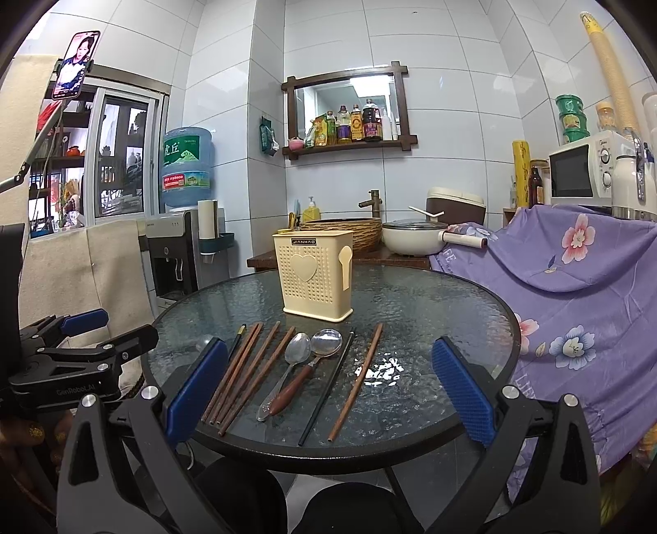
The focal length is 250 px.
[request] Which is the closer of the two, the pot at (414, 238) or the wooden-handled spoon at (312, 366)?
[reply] The wooden-handled spoon.
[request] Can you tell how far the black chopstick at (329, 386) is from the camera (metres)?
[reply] 0.269m.
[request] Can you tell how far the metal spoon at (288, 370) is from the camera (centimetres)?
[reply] 29.9cm.
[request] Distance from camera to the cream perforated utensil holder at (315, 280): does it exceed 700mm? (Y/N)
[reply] N.
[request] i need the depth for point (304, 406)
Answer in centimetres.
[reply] 23.9cm.
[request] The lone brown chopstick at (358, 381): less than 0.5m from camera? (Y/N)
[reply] Y.
